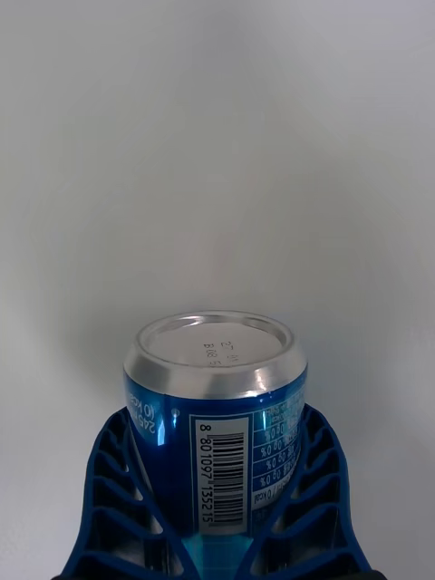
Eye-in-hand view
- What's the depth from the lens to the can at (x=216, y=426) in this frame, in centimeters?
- About 9.0cm.
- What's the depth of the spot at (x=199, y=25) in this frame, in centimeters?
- About 12.2cm.
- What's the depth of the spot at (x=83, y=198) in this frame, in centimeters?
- About 14.0cm.
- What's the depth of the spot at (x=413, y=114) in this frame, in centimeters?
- About 11.4cm.
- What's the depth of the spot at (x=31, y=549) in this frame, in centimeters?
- About 17.7cm.
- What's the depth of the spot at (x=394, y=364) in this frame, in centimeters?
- About 12.9cm.
